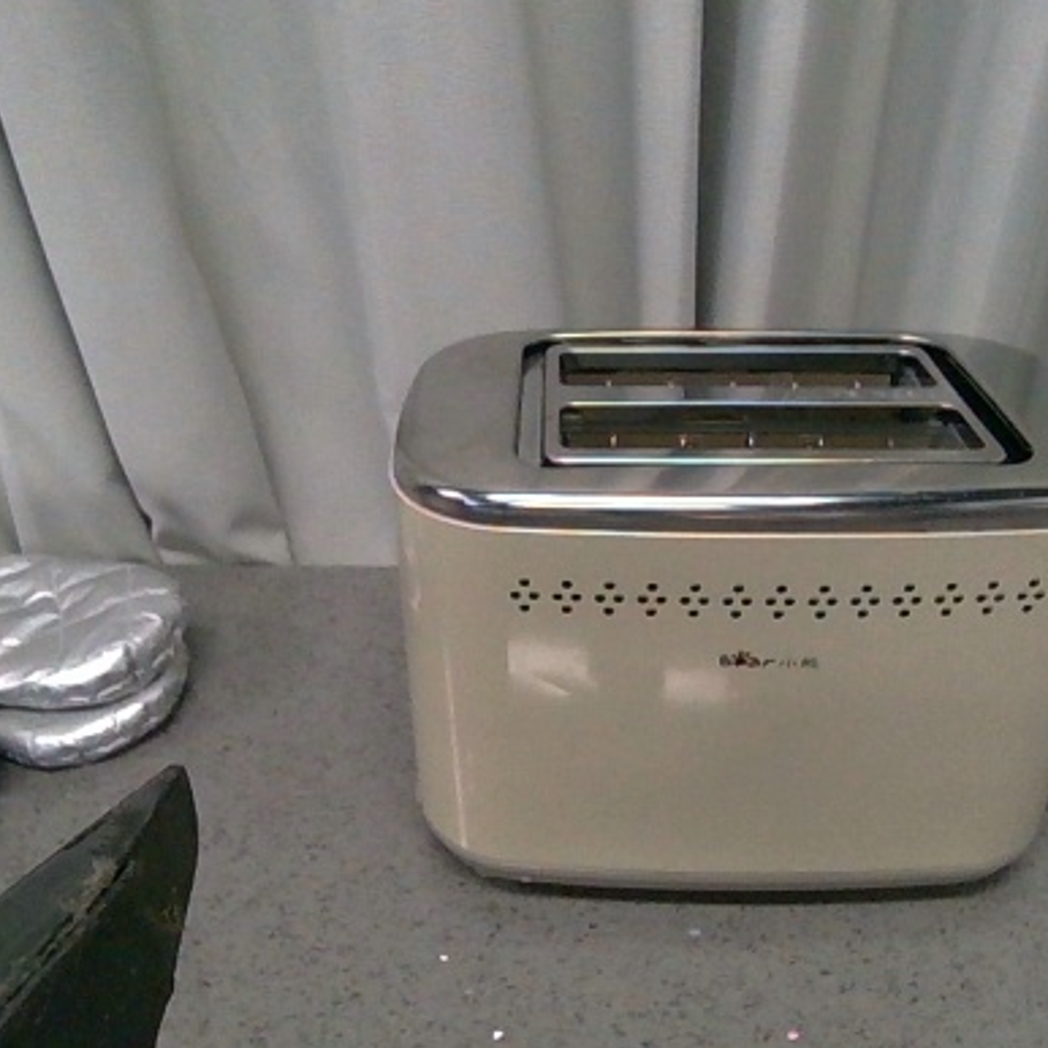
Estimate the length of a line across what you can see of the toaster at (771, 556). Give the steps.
Actual span ~ 21.8 cm
Endpoints: (771, 335), (771, 886)
Apparent span = 886 - 335 = 551 px
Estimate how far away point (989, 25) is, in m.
0.504
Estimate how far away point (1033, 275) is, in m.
0.570
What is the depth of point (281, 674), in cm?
54.8
